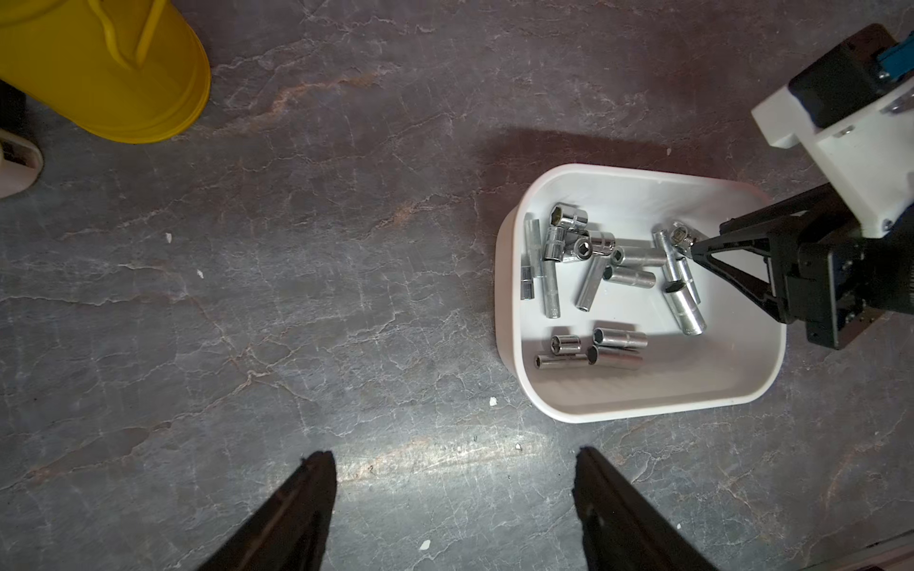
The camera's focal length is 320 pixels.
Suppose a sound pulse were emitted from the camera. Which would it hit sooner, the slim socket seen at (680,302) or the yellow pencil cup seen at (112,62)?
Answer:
The yellow pencil cup
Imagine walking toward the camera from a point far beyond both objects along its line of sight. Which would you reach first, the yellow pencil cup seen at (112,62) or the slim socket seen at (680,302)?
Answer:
The slim socket
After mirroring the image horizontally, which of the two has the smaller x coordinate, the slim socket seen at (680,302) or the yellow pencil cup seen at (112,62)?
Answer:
The slim socket
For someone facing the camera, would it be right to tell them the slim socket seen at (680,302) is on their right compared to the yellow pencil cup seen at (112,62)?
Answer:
No
